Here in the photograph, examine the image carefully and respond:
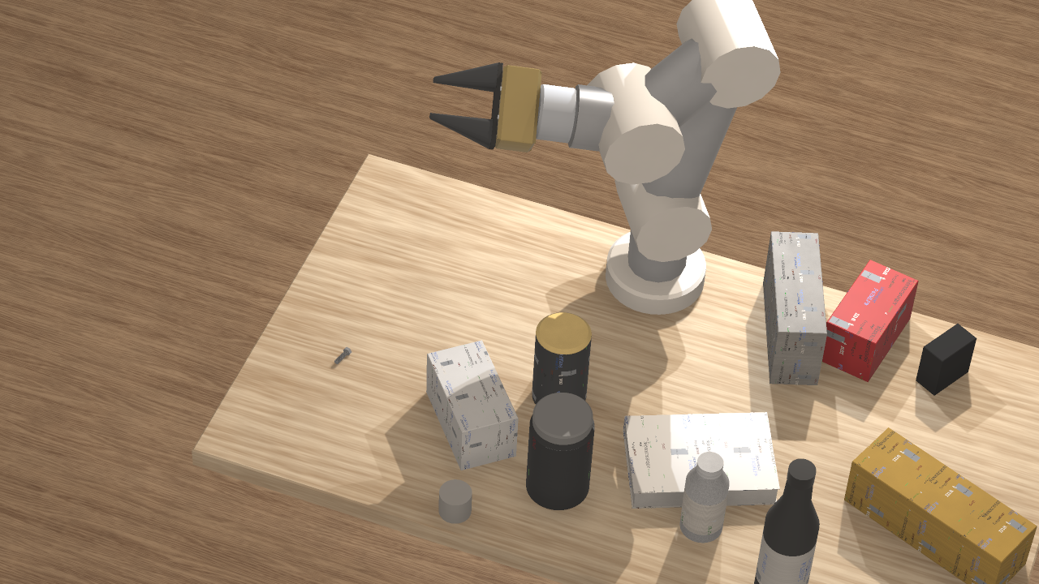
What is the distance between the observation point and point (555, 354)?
9.967 ft

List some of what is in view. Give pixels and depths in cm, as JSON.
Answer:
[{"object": "bottle", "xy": [704, 499], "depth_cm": 294.3}, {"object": "book", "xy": [679, 450], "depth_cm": 305.7}]

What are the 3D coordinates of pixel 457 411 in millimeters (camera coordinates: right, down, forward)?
(-73, 140, 3029)

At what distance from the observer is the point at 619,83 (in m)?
2.96

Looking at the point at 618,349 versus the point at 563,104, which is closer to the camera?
the point at 563,104

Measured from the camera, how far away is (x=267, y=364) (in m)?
3.16

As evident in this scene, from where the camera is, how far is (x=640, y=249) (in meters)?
3.15

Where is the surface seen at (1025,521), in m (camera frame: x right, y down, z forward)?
(0.576, 0.262, 2.948)

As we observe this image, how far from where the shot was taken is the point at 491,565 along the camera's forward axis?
3.79 metres

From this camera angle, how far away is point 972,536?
2.93m

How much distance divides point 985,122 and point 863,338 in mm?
1431

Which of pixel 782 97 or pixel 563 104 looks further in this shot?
pixel 782 97

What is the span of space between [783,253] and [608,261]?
0.22 metres

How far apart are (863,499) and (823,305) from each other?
0.828 feet

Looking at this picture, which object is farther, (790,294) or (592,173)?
(592,173)

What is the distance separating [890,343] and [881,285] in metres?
0.07

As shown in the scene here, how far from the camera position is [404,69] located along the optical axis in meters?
4.50

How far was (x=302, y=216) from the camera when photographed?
4.25 metres
